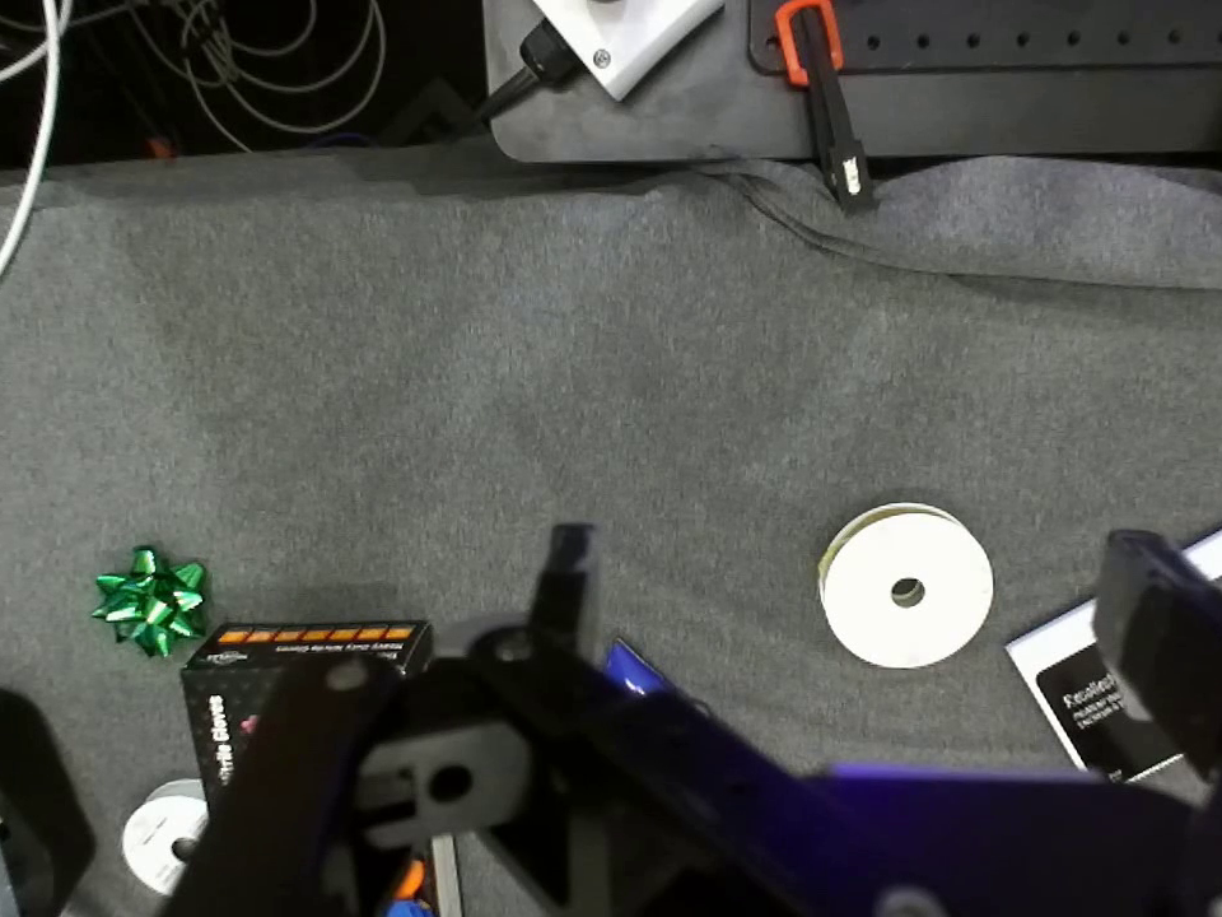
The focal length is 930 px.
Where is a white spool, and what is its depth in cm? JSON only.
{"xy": [908, 583], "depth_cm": 57.3}
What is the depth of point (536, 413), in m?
0.557
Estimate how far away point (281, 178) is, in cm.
54.5
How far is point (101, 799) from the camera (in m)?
0.632
